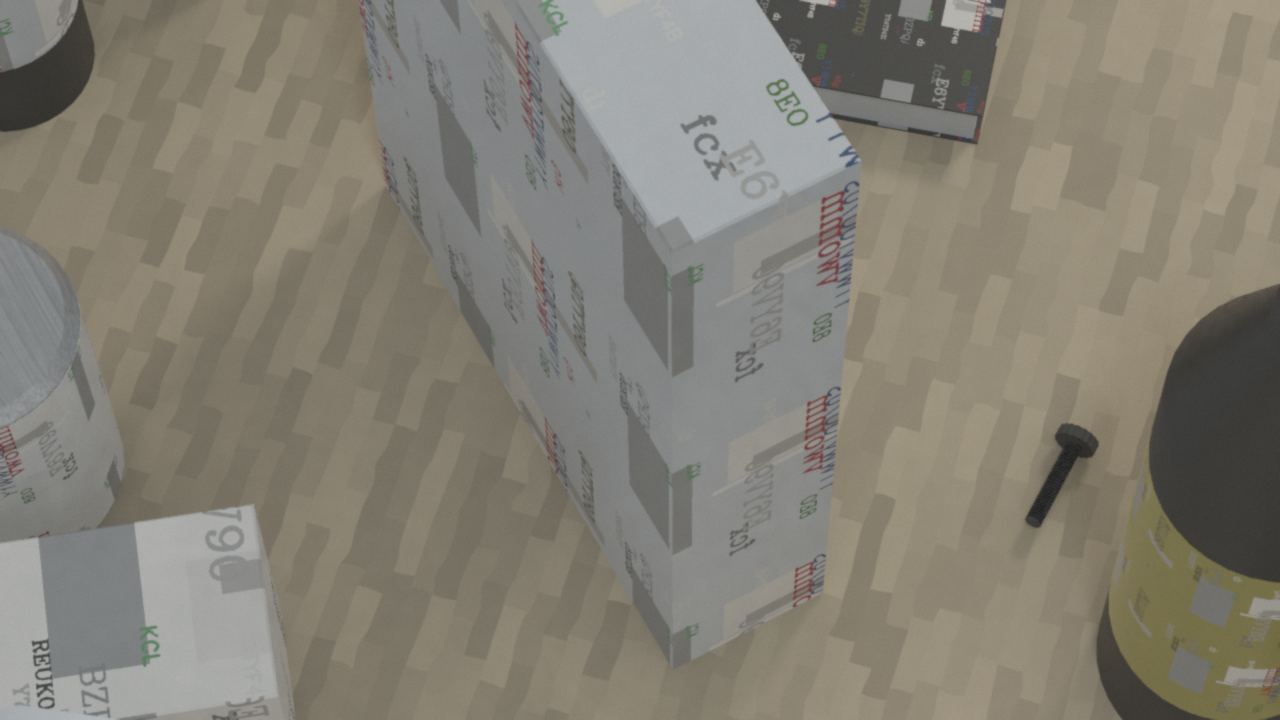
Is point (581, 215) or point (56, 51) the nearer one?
point (581, 215)

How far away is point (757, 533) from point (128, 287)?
25.9cm

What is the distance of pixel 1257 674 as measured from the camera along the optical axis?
1112mm

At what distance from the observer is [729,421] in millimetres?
1052

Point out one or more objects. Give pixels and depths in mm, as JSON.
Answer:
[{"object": "bolt", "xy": [1072, 449], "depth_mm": 1223}]

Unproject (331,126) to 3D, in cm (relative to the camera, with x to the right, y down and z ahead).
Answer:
(-10.8, -8.2, 129.1)

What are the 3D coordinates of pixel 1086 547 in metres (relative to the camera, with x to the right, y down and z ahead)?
(0.147, 0.062, 1.218)

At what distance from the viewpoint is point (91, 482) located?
119.5 cm

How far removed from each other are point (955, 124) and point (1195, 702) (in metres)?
0.241

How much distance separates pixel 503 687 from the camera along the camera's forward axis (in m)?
1.198

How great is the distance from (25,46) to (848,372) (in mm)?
299

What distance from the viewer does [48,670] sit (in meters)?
1.104

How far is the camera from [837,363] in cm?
105.7

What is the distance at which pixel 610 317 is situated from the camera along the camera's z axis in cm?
104.3

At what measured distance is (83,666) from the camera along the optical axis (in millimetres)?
1104

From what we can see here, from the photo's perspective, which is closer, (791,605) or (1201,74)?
(791,605)

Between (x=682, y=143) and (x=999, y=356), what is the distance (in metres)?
0.319
